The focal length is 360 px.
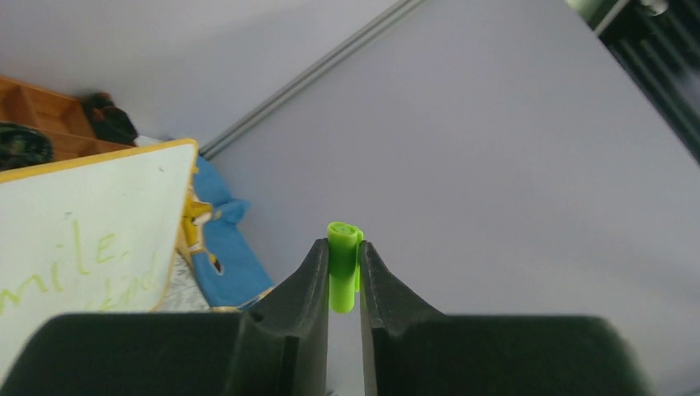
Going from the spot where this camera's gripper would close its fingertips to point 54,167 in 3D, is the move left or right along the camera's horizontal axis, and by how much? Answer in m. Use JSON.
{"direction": "left", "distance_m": 0.234}

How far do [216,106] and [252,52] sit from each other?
7.09 inches

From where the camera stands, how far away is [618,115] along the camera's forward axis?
0.730 m

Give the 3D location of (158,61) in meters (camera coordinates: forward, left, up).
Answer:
(0.643, 0.355, 0.257)

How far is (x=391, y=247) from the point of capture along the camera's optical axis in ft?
2.833

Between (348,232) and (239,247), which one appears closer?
(348,232)

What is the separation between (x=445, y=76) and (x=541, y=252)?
1.490ft

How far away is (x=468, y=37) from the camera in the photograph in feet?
2.699

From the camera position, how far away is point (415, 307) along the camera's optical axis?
79mm

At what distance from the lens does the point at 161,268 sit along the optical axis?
517 mm

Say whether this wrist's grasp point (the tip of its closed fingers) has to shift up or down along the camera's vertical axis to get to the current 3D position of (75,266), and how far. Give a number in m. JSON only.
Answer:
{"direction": "down", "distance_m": 0.044}

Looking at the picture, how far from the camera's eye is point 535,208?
77.3 centimetres

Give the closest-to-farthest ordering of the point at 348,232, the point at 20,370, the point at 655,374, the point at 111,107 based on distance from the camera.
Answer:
1. the point at 20,370
2. the point at 348,232
3. the point at 111,107
4. the point at 655,374

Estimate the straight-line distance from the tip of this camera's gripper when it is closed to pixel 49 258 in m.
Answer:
0.303

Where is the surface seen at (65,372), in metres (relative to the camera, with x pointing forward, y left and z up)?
(0.030, 0.025, -0.015)

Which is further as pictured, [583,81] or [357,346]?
[357,346]

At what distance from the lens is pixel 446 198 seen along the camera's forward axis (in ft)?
2.720

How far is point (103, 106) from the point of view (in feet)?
2.063

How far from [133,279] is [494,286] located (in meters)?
0.697

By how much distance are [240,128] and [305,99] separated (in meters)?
0.198

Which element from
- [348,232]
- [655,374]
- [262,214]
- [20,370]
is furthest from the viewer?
[262,214]

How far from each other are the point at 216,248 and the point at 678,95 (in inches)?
113.95

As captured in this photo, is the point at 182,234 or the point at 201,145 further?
the point at 201,145

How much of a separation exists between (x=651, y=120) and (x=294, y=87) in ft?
2.630

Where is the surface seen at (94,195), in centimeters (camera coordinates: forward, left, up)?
(32.9, 24.1, 0.6)

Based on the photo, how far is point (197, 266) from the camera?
0.690 metres

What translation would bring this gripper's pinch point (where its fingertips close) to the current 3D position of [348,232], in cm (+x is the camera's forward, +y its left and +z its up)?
(-0.5, -0.1, 0.6)
